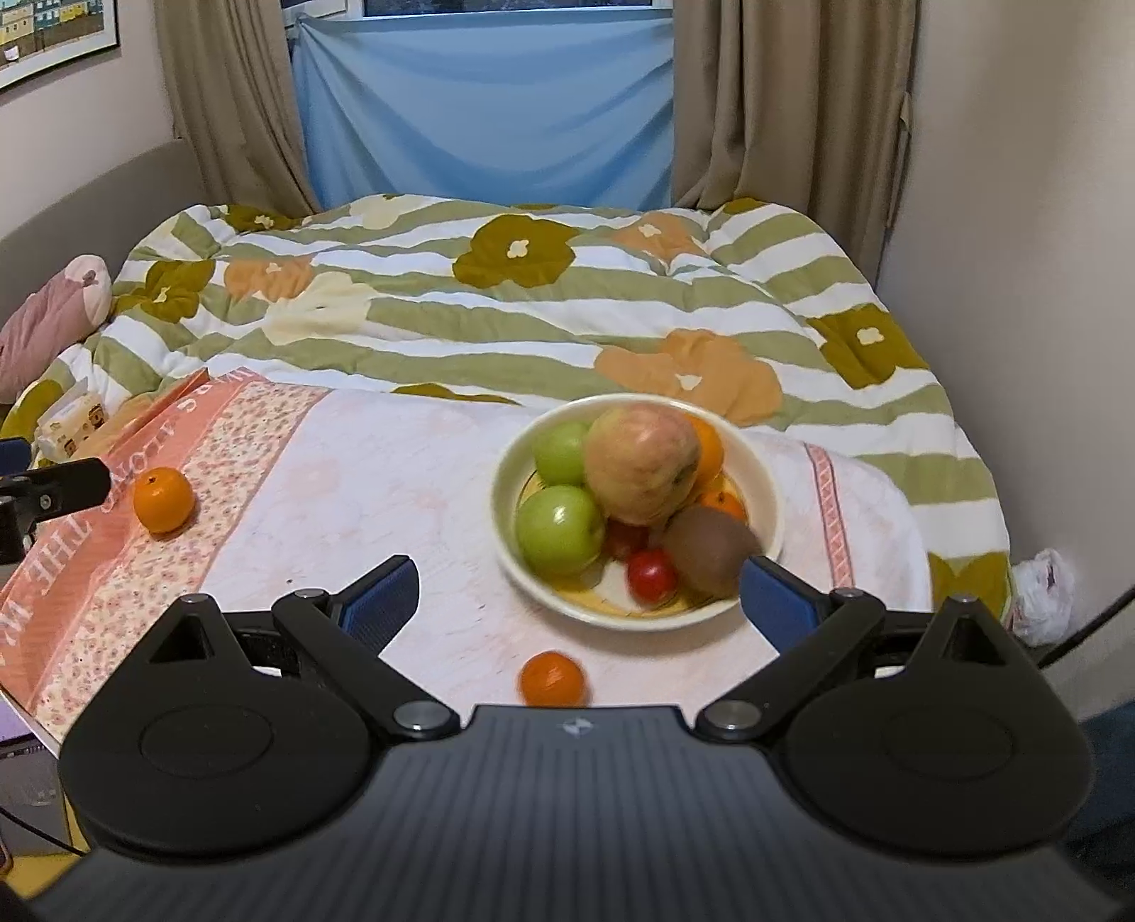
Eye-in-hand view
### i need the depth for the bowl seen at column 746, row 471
roughly 0.373 meters

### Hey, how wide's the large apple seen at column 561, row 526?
roughly 0.053 meters

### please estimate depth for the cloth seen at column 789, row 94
roughly 0.972 meters

